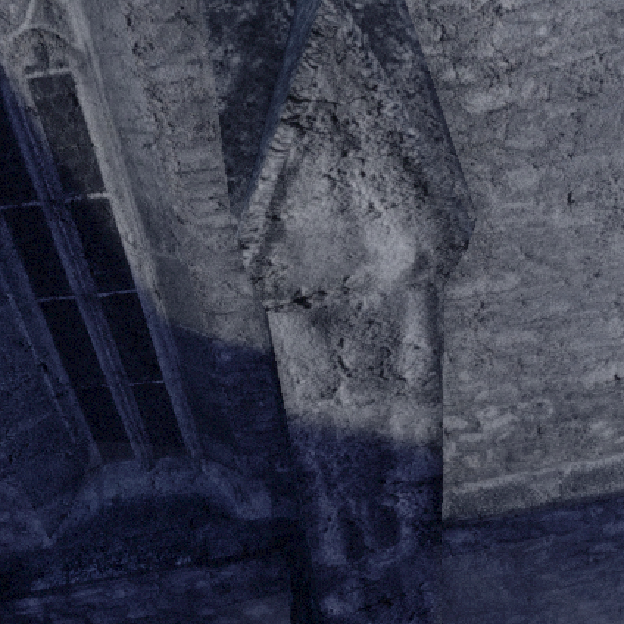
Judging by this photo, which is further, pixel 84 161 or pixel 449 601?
pixel 449 601

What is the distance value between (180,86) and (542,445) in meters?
3.18

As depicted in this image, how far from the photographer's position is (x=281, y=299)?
129 centimetres

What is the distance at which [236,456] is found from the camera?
3162 millimetres

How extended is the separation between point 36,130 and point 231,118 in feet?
5.42

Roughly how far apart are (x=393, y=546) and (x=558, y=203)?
6.20 ft

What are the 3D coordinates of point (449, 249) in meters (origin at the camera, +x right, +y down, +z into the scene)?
(0.37, -0.17, 1.25)

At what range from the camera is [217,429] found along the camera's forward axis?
3.13m

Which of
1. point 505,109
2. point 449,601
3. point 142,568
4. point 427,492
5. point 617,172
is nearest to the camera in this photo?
point 427,492

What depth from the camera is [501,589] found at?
12.4 feet

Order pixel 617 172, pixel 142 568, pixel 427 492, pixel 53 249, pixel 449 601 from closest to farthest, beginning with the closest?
pixel 427 492
pixel 617 172
pixel 53 249
pixel 142 568
pixel 449 601

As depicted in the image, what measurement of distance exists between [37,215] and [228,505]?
7.33ft

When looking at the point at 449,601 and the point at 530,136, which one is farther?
the point at 449,601

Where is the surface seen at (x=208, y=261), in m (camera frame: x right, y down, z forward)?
(-0.55, -0.28, 2.48)

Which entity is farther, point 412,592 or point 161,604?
point 161,604

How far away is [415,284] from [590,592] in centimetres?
396

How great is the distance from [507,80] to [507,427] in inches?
85.9

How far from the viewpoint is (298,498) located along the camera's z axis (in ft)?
11.1

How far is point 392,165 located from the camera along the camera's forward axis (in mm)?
1128

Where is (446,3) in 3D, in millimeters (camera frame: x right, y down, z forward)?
(598, -1372, 1979)

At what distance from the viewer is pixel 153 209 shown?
7.96 ft

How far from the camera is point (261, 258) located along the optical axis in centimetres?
119

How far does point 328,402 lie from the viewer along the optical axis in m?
1.48
